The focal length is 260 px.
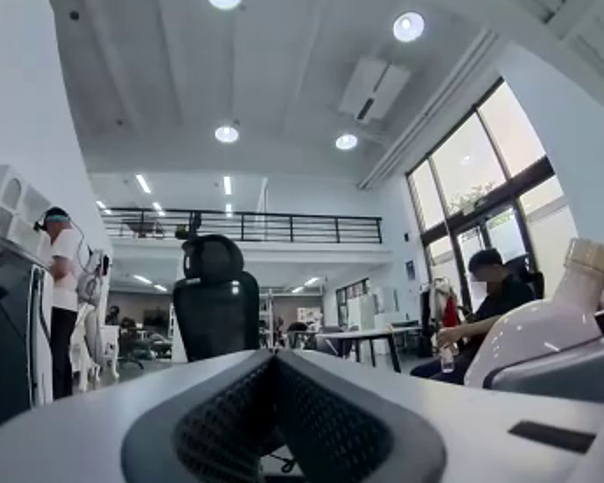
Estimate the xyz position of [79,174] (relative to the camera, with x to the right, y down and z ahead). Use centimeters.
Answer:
(-275.3, -81.8, 258.4)

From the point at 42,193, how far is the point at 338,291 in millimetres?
6590

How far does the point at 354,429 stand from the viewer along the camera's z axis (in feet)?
0.218

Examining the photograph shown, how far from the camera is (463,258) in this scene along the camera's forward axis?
4.679 metres

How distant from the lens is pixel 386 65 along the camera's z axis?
4051 millimetres

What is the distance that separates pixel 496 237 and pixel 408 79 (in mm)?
3326

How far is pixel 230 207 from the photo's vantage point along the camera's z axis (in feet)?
21.478

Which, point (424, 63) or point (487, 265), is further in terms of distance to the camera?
point (424, 63)

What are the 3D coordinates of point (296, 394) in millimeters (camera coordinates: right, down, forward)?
(-1, 56, 90)

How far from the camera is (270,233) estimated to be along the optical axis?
242.05 inches

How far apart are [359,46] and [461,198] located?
3351 mm

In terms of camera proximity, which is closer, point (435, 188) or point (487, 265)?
point (487, 265)

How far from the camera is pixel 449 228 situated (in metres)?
4.913

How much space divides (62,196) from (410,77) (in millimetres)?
6017

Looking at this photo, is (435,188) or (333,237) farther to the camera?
(333,237)

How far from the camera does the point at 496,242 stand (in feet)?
13.139

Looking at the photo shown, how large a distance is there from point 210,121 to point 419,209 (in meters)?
5.183

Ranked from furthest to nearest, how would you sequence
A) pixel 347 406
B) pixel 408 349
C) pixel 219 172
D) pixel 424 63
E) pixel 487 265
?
pixel 219 172 → pixel 408 349 → pixel 424 63 → pixel 487 265 → pixel 347 406

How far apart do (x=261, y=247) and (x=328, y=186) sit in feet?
7.848

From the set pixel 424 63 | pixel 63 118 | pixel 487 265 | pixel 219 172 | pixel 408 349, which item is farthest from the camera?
pixel 219 172

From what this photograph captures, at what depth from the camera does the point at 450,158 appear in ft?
15.924

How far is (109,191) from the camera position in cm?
558.6

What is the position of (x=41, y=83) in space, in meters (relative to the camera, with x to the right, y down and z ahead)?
(-2.479, -1.514, 1.586)
